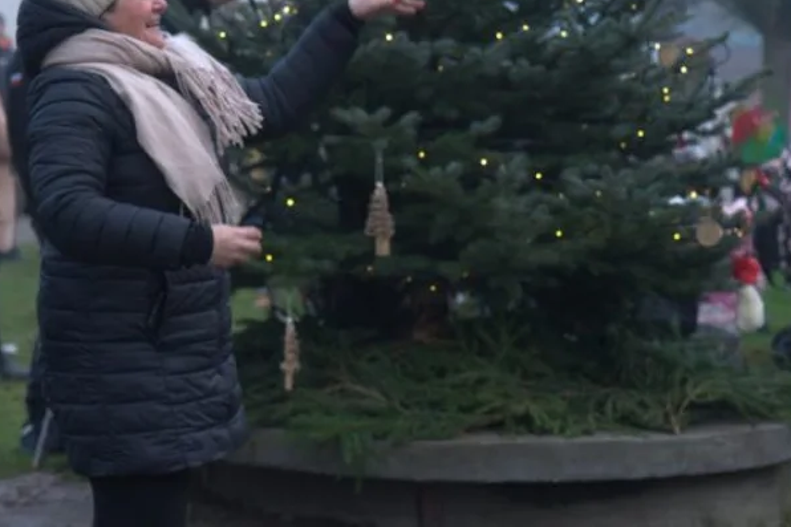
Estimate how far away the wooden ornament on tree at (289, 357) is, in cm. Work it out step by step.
Endpoints: (290, 314), (290, 391)
True span ≈ 21.8 cm
Span in pixels = 391 - 314 = 77 px
Focal length ≈ 1900 px
Distance from the camera = focal length * true span / span in pixels = 1900 * 21.8 / 77 = 537.9 cm
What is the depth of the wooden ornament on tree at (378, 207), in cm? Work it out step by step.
Endpoints: (379, 145), (378, 257)
True span ≈ 32.4 cm
Span in pixels = sqrt((379 - 378)^2 + (257 - 145)^2) = 112 px
Distance from the camera = focal length * true span / span in pixels = 1900 * 32.4 / 112 = 549.6 cm
